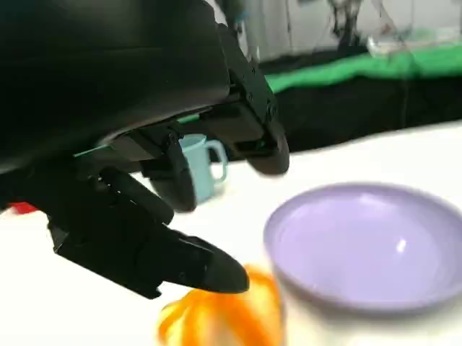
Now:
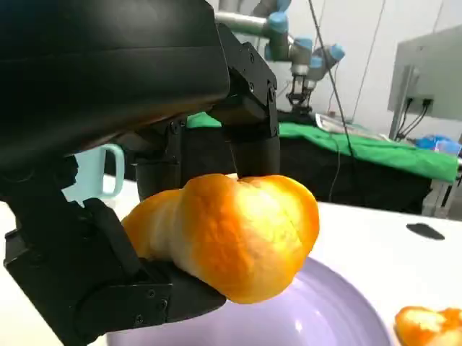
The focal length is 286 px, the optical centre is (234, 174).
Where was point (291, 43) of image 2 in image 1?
out of view
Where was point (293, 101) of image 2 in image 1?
[340, 33]
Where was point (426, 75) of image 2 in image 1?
out of view
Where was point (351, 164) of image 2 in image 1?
[419, 83]
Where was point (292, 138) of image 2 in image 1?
[348, 80]
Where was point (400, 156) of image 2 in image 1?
out of view
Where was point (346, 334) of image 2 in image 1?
[434, 235]
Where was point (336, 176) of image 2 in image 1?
[404, 100]
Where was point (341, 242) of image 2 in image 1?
[421, 166]
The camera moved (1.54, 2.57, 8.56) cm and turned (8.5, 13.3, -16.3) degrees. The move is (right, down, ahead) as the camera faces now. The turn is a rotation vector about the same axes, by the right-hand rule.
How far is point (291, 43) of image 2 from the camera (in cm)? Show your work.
In image 1: out of view, so can't triangulate
Depth ≈ 113.1 cm
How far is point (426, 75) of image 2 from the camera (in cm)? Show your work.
In image 1: out of view, so can't triangulate
Depth ≈ 120.3 cm
